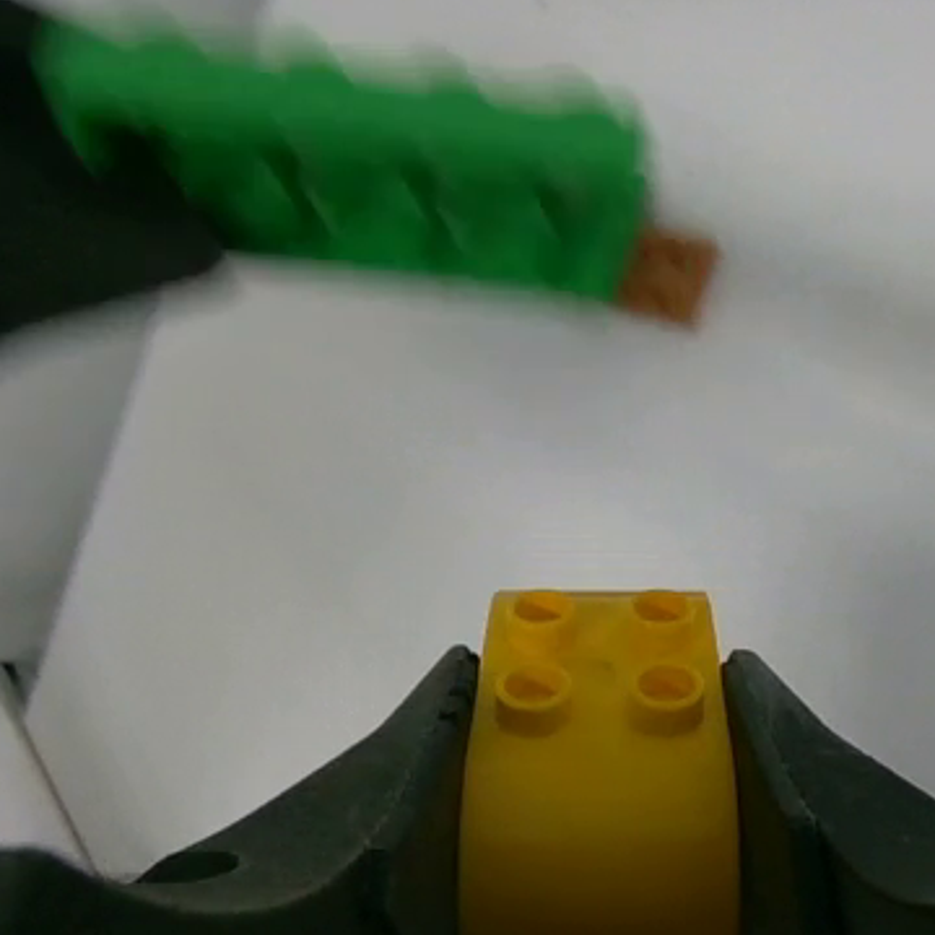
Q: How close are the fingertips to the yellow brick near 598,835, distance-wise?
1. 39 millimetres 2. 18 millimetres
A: 1.
